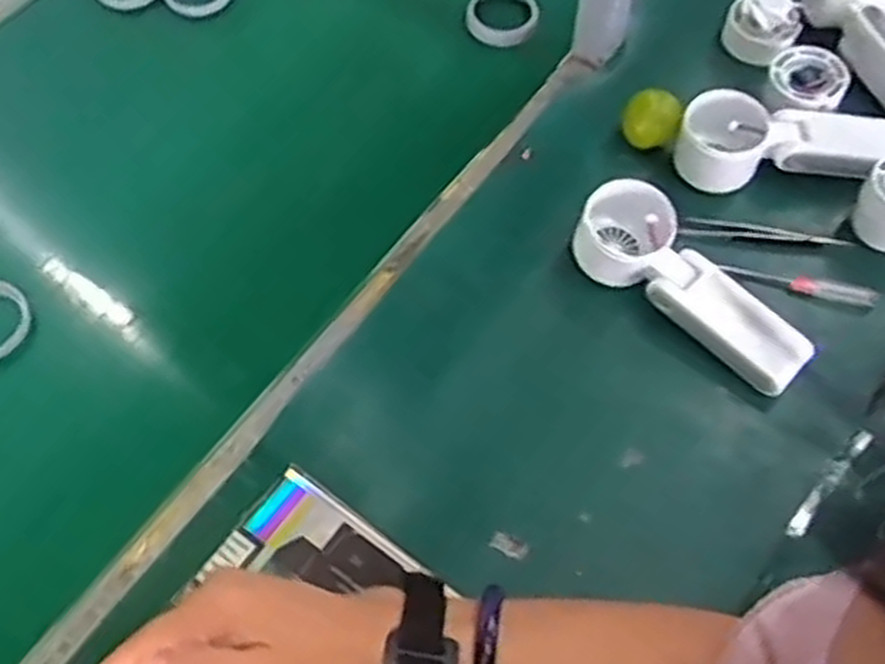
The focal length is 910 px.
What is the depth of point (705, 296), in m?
0.561
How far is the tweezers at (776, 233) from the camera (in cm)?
63.3
